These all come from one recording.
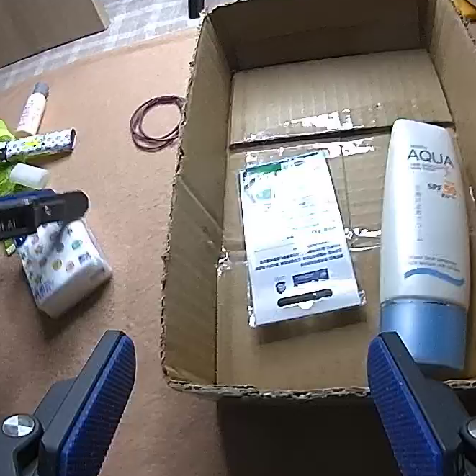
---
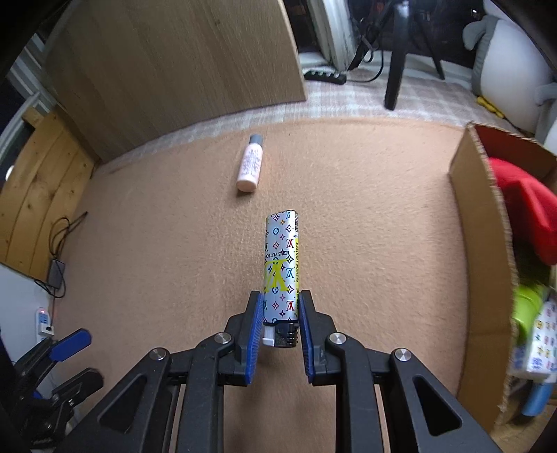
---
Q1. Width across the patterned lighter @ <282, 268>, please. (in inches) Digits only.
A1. 0.7

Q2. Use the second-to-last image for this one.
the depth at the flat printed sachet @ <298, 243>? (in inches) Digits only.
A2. 9.6

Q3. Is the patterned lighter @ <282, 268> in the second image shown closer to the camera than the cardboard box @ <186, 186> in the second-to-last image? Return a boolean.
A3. True

